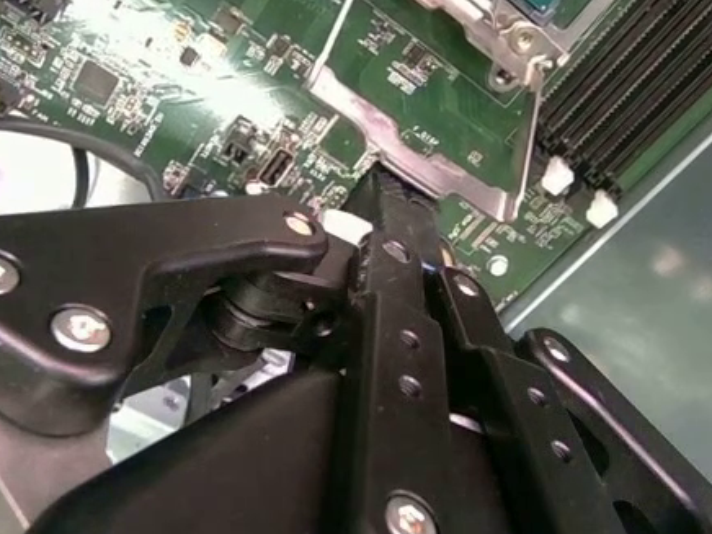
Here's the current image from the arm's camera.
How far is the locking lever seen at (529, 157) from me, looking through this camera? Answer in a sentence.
The camera sees the locking lever seen at (529, 157) at a depth of 20.1 centimetres.
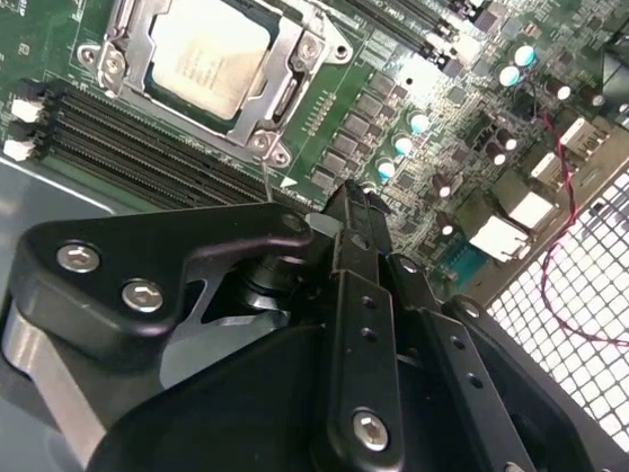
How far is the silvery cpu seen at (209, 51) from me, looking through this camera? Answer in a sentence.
The camera sees the silvery cpu seen at (209, 51) at a depth of 18.3 centimetres.
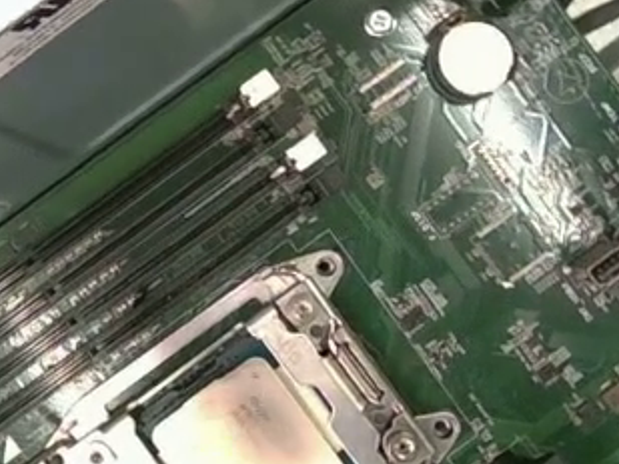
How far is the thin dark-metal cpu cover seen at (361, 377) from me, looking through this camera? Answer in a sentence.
The camera sees the thin dark-metal cpu cover seen at (361, 377) at a depth of 22.0 centimetres.
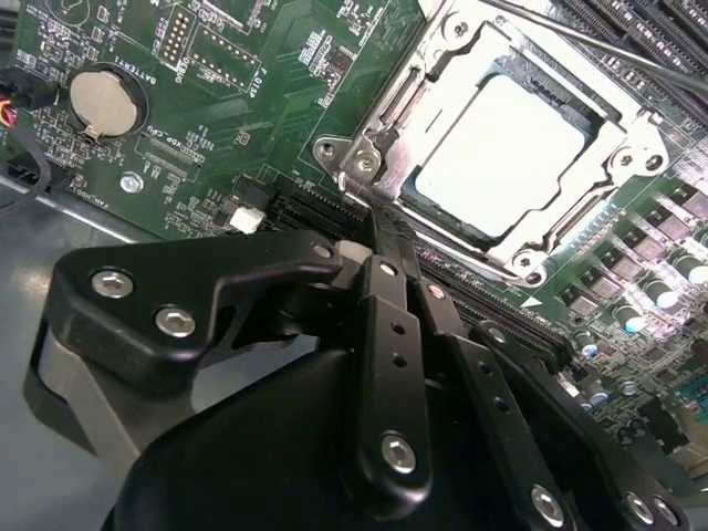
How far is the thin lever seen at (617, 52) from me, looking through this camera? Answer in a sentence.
The camera sees the thin lever seen at (617, 52) at a depth of 12.6 centimetres.
